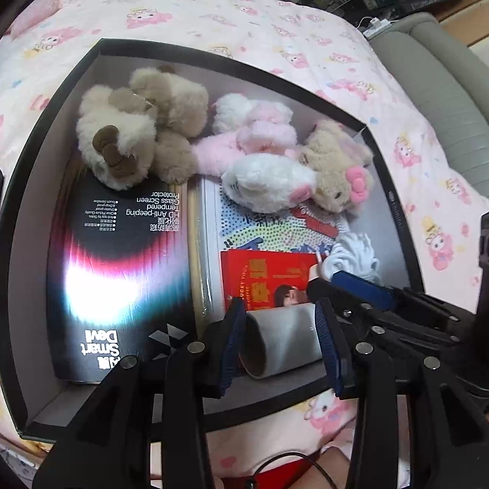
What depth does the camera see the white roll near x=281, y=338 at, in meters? Roughly 0.126 m.
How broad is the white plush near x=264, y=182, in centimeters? Something like 4.5 cm.
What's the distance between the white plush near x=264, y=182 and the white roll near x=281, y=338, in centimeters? Roughly 10.0 cm.
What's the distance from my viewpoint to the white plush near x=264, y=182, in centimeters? Roughly 15.1 cm from the viewpoint.
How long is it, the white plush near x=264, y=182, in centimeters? I'd say 7.0 cm.
